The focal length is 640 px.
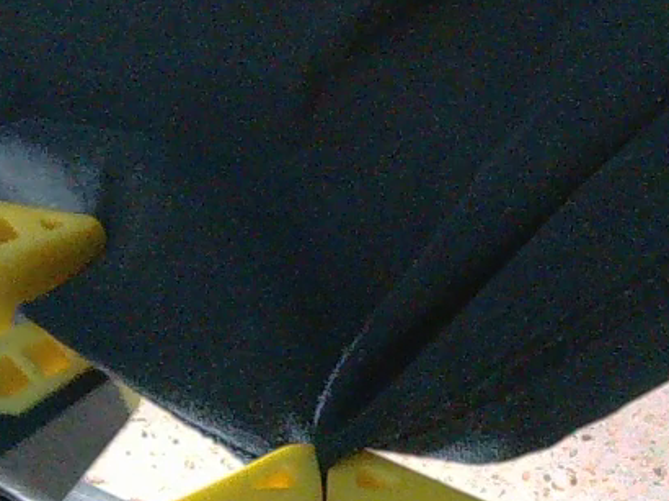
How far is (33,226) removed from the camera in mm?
174

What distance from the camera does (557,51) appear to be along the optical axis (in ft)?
0.63

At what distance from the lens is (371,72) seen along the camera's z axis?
0.701ft

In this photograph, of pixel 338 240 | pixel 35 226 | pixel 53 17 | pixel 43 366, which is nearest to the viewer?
pixel 43 366

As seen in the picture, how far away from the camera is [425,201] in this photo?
0.20m

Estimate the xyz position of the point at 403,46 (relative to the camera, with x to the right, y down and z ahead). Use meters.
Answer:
(0.023, -0.068, 0.212)

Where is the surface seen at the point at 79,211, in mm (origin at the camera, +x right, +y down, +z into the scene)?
(-81, -12, 201)

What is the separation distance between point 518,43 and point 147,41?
5.53 inches

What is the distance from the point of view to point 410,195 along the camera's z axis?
0.20 meters

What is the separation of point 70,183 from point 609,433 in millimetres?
197

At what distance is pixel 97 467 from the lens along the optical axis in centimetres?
28.9

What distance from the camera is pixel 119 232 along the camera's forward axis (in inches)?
7.32

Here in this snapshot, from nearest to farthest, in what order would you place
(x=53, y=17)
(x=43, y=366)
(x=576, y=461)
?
(x=43, y=366), (x=576, y=461), (x=53, y=17)

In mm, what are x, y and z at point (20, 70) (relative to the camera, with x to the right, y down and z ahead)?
(-134, -76, 266)

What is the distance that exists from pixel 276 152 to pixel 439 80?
5.8 cm

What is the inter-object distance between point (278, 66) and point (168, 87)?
45mm

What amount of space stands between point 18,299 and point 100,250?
0.087 ft

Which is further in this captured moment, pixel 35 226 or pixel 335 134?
pixel 335 134

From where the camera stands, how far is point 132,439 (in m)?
0.28

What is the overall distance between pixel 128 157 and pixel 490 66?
0.390ft

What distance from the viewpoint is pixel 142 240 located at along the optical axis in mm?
182

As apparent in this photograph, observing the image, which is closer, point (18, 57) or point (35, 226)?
point (35, 226)

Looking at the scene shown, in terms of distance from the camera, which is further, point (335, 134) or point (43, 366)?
point (335, 134)
